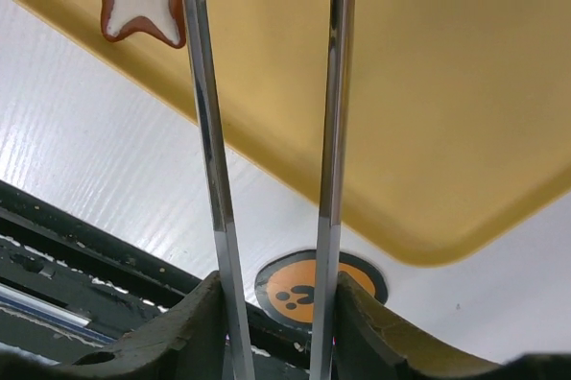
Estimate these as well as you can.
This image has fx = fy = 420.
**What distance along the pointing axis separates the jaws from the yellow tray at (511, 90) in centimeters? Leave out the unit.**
9.1

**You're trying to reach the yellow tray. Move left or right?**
right

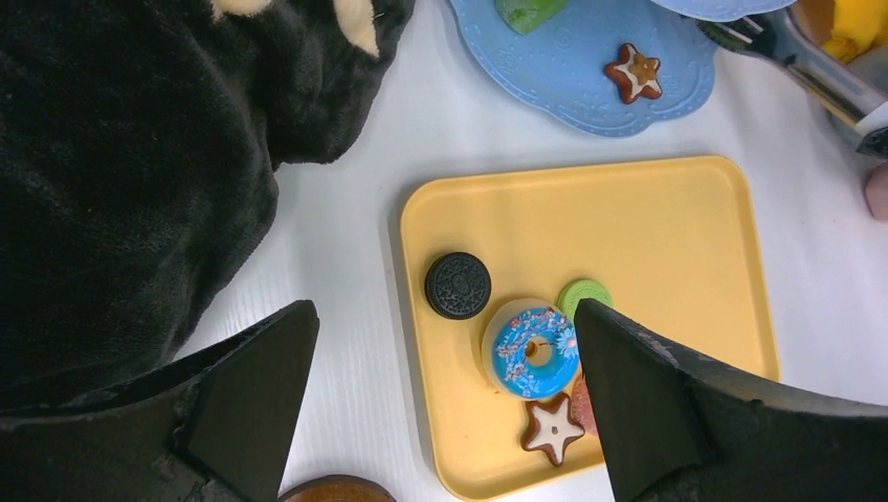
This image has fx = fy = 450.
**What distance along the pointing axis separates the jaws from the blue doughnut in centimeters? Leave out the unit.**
4.2

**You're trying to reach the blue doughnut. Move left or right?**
right

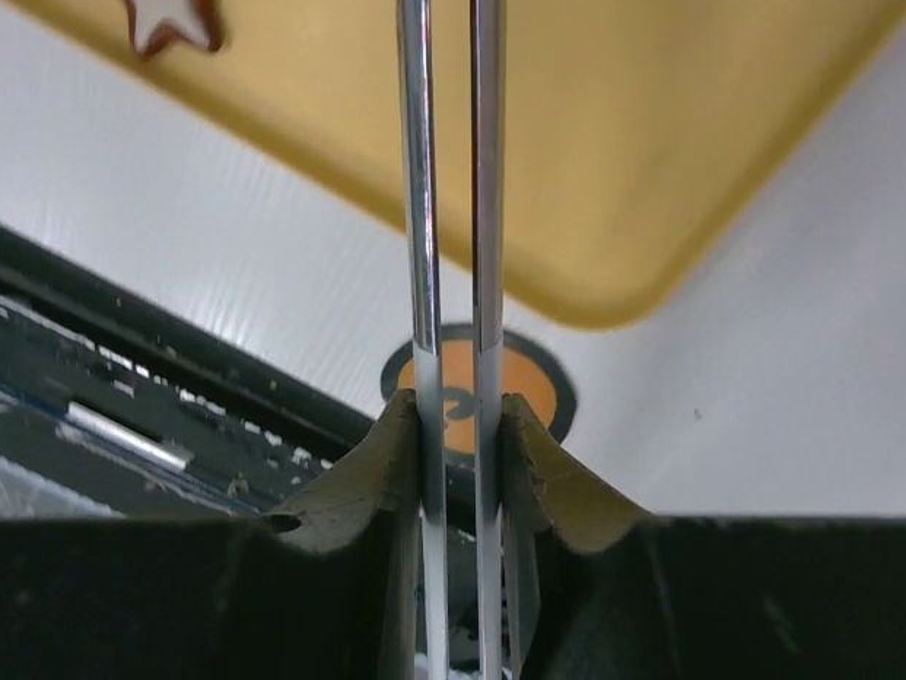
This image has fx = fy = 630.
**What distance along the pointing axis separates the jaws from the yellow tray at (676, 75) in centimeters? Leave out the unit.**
12.3

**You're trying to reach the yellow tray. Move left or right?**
right

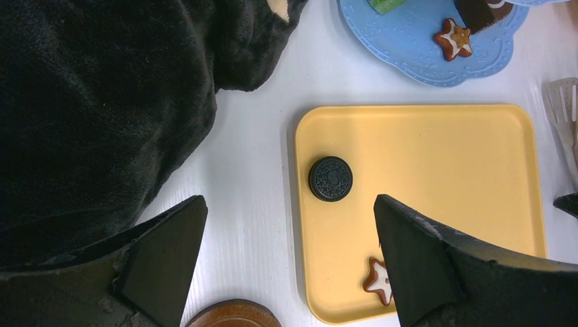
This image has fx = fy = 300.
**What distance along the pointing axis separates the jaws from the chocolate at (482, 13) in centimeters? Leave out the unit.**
27.0

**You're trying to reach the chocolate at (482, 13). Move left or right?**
right

